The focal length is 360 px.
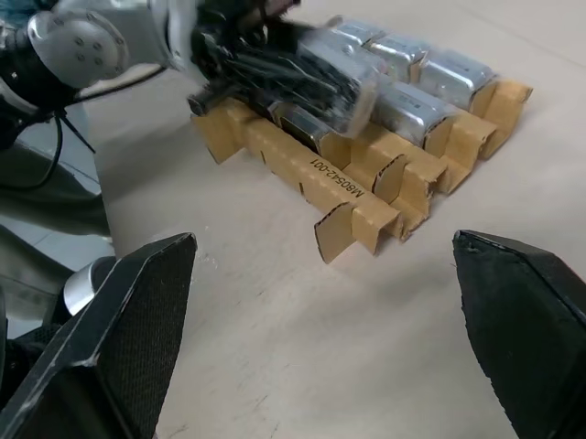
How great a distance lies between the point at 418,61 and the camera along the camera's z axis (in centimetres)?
24.8

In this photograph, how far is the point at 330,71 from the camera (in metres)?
0.180

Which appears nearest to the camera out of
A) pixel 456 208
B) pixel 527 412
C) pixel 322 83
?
pixel 527 412

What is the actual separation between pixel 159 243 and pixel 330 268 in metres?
0.158

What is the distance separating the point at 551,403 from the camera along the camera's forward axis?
6.2 cm

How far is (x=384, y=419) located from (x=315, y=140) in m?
0.164

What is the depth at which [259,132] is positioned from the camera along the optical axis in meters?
0.269

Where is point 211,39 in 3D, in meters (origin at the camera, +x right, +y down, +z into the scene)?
(-0.044, -0.103, 0.207)

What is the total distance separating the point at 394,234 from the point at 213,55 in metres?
0.153

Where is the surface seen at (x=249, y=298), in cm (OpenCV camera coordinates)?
(-2.5, 5.1, 23.4)

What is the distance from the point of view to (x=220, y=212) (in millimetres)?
278

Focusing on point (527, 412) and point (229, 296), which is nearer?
point (527, 412)

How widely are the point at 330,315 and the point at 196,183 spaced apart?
15.9 centimetres

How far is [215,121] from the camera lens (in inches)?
11.03

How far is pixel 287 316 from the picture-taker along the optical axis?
221 millimetres

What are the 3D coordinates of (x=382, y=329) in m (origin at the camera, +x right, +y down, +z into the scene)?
(0.052, 0.062, 0.203)

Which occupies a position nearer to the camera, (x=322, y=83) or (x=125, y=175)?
(x=322, y=83)

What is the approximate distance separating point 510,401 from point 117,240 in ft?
0.927

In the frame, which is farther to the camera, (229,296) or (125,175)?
(125,175)

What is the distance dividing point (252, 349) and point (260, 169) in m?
0.141

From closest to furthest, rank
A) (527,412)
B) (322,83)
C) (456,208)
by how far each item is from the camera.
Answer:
(527,412), (322,83), (456,208)

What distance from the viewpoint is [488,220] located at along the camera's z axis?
22.4 cm

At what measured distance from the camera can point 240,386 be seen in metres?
0.206
